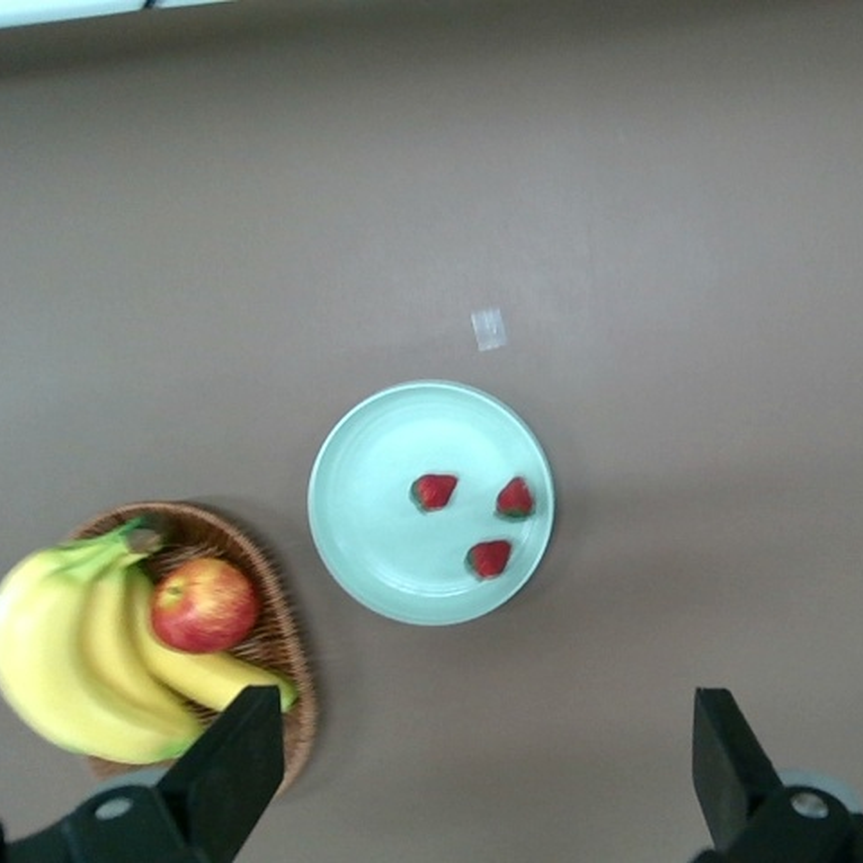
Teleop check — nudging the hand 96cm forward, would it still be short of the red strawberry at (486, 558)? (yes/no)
no

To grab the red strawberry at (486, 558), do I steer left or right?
left

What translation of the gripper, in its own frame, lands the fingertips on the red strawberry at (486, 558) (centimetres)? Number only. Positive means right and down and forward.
[-2.9, 6.9, 39.5]

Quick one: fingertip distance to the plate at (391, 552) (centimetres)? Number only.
43.5

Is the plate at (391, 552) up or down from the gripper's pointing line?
down

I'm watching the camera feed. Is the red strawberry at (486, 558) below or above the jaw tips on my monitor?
above

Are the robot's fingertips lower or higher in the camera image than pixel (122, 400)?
lower

